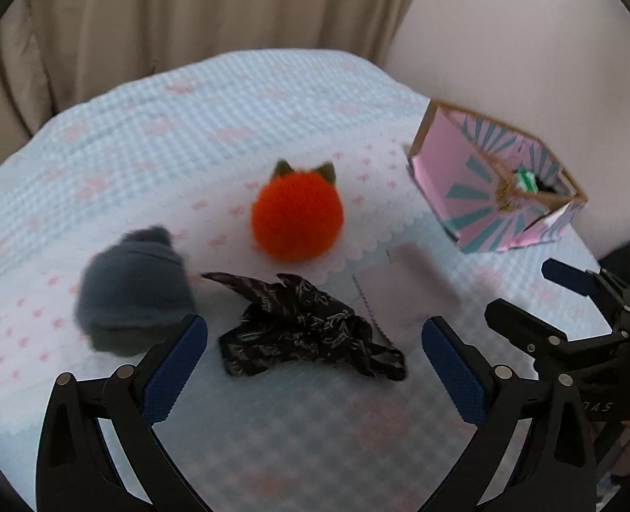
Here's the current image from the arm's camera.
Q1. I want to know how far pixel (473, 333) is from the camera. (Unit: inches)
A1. 8.4 in

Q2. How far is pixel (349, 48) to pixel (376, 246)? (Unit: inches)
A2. 32.9 in

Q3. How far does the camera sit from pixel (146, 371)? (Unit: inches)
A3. 2.5 in

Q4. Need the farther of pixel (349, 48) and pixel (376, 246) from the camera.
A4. pixel (349, 48)

